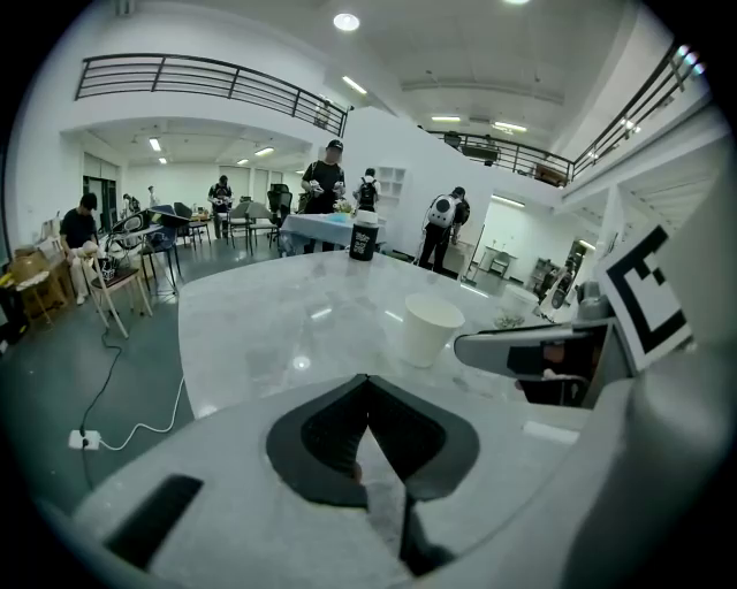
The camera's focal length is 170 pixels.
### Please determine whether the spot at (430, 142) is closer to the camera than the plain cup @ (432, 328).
no

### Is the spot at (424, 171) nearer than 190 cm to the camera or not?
no

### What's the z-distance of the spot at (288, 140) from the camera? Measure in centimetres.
roughly 321.8 cm

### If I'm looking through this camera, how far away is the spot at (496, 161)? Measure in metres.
roughly 3.527 m

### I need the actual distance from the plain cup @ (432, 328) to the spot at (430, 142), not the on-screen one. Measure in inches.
roughly 168.9 in

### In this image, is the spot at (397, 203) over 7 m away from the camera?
no

